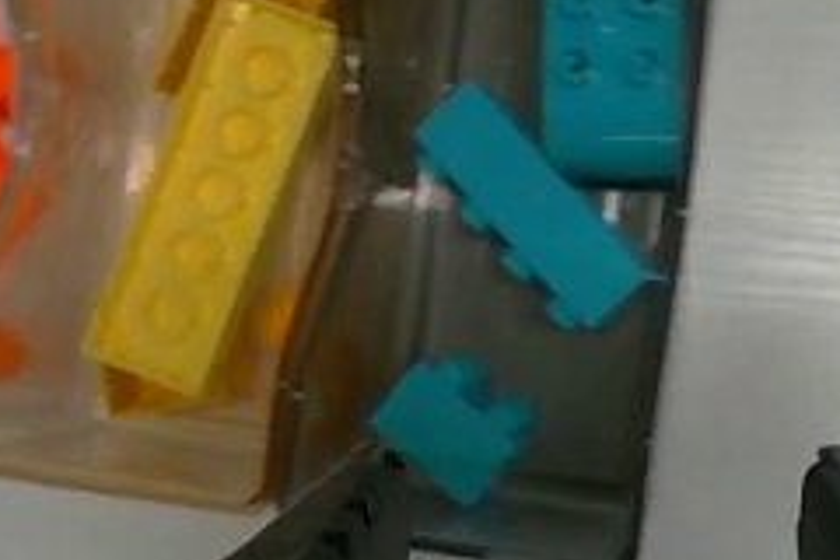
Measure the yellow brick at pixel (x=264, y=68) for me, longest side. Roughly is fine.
10 centimeters
